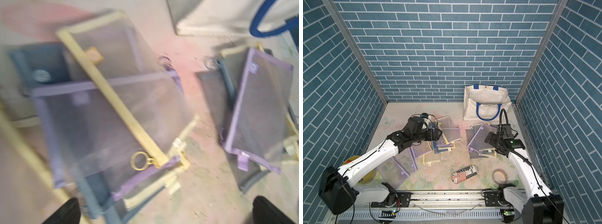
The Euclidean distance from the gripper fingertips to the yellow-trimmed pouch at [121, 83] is 214 millimeters.
